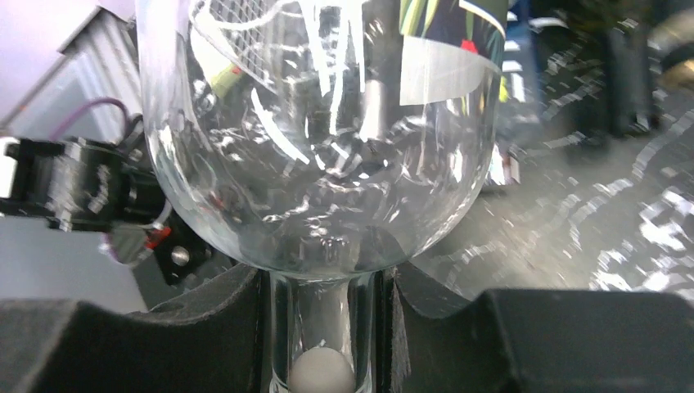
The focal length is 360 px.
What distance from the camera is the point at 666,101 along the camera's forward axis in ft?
0.89

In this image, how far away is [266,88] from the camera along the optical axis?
0.07 metres

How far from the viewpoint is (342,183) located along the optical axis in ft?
0.24

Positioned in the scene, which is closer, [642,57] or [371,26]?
[371,26]

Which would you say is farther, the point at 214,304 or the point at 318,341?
the point at 318,341

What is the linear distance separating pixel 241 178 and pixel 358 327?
5.5 centimetres

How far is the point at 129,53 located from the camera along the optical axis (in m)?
0.49

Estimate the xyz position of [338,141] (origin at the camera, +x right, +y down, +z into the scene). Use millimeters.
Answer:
(-2, -12, 70)

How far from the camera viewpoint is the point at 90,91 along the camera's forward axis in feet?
1.66

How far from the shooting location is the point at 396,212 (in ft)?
0.25

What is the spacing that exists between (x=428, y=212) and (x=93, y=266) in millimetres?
511

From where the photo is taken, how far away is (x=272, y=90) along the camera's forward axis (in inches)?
2.65

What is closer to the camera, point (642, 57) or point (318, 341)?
point (318, 341)

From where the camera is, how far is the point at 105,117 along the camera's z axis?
48.4 centimetres

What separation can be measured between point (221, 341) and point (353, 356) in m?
0.05

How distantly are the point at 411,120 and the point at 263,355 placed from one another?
0.239ft

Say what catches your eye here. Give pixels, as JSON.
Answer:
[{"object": "wine glass", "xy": [319, 147]}]

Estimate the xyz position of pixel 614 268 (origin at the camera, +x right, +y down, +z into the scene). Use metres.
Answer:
(0.202, 0.052, 0.266)
